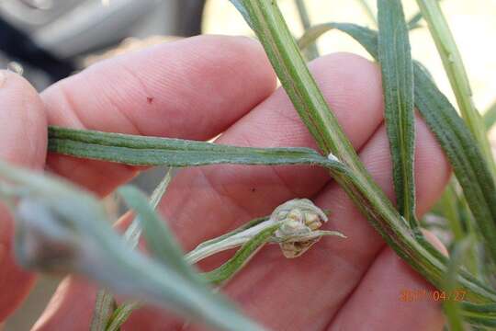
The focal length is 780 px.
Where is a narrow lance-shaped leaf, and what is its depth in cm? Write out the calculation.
Position in the image: (157, 233)
Opposite edges: (125, 186), (193, 281)
Apparent size = sqrt((193 - 125)**2 + (281 - 186)**2) = 117 px
Real size ~ 1.9 cm
Distance = focal length * real size / apparent size = 780 * 1.9 / 117 = 12.7 cm
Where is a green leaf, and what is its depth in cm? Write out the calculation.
Position in the image: (170, 149)
Opposite edges: (49, 143), (324, 160)
Apparent size = sqrt((324 - 49)**2 + (160 - 143)**2) = 276 px
Real size ~ 6.8 cm
Distance = focal length * real size / apparent size = 780 * 6.8 / 276 = 19.2 cm
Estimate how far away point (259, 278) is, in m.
0.249
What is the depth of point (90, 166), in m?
0.244
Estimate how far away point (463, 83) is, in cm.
21.8
